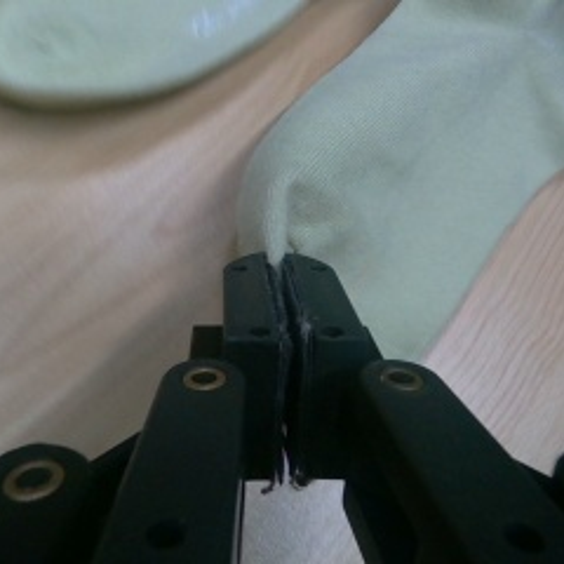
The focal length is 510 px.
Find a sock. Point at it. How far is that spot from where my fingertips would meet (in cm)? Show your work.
Where the fingertips would meet: pixel (269, 316), depth ≈ 11.4 cm
Sock: pixel (487, 88), depth ≈ 16.5 cm
Ahead = object depth − fingertip depth = 16.5 − 11.4 = 5.1 cm
Right of the fingertips ≈ 7.5 cm
Down from the fingertips ≈ -7.1 cm
Distance = √(ahead² + right² + down²) = √(5.1² + 7.5² + (-7.1)²) = 11.5 cm
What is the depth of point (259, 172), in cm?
12.1
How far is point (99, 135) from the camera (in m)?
0.139
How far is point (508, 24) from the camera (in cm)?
17.3
